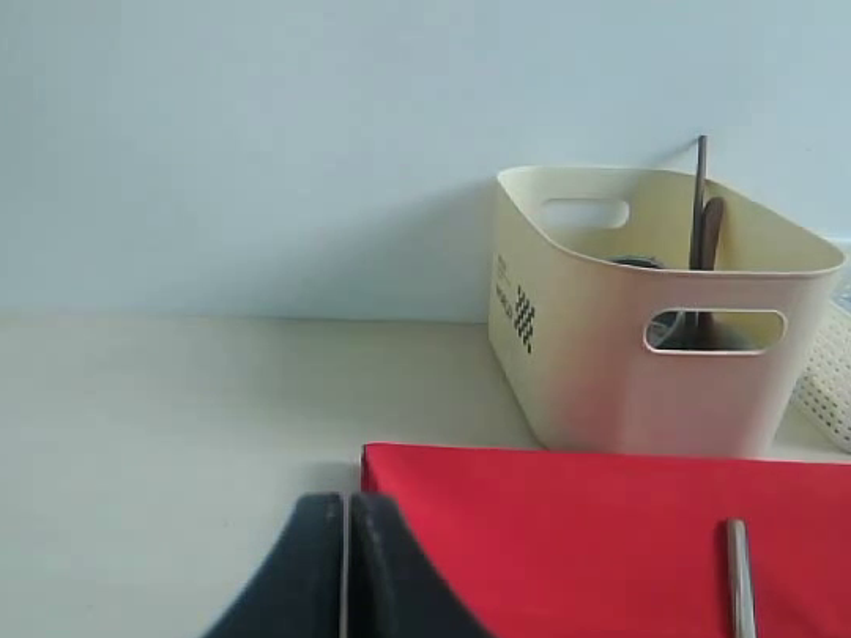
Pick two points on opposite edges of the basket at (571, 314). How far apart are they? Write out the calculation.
True size: about 23.5 cm
Edge pixels: (491, 304), (818, 320)
Apparent size = sqrt((818 - 491)^2 + (320 - 304)^2) = 327 px
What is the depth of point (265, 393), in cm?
58.1
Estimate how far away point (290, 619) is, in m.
0.08
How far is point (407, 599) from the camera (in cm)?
8.5
